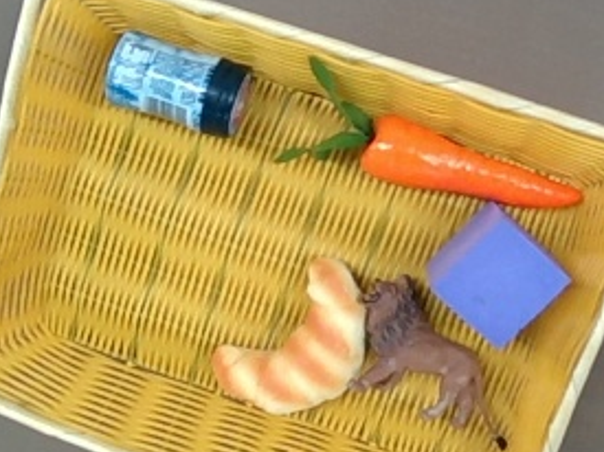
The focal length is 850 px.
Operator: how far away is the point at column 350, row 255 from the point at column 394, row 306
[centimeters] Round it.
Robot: ~5 cm
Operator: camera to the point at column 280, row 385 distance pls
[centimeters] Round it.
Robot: ~56 cm
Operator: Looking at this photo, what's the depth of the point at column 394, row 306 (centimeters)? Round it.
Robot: ~54 cm
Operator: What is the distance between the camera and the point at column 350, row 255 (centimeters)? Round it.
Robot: ~57 cm
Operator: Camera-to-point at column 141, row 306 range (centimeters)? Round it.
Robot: ~60 cm
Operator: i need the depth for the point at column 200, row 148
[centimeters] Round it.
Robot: ~57 cm
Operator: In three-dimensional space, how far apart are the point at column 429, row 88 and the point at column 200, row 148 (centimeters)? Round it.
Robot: ~17 cm
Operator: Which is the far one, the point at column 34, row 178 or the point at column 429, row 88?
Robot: the point at column 34, row 178
